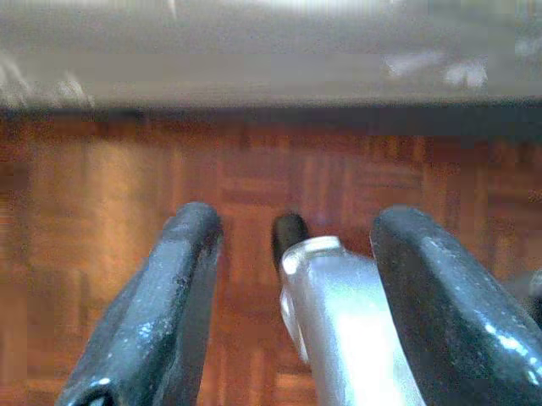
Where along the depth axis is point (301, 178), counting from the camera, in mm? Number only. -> 642
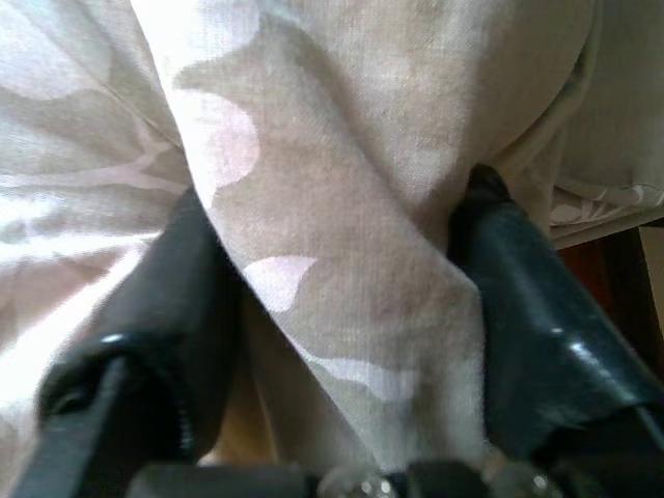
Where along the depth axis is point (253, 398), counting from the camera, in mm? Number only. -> 72
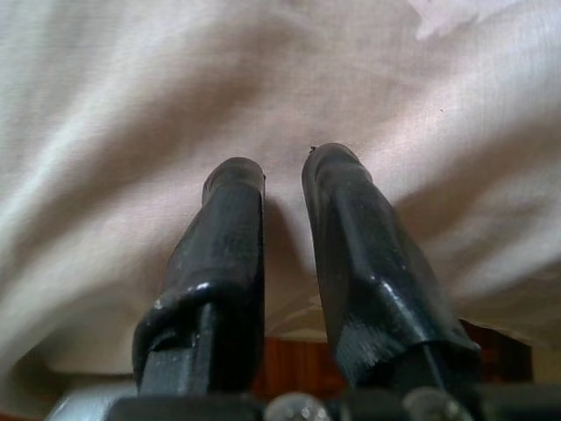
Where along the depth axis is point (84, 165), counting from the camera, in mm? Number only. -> 95
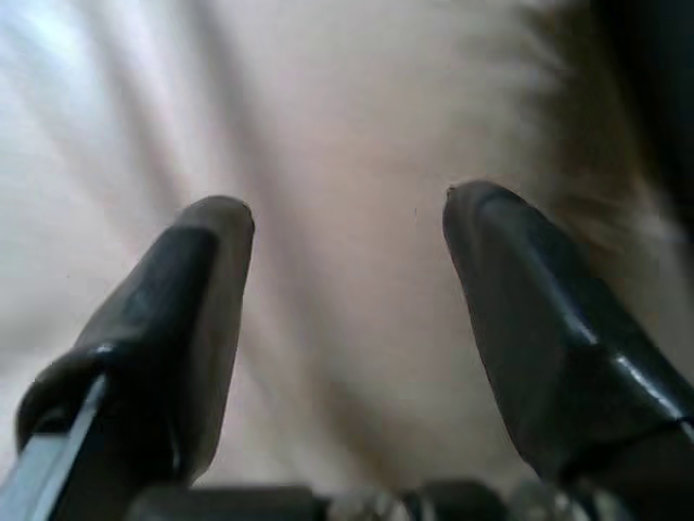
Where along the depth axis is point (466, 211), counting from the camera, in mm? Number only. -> 85
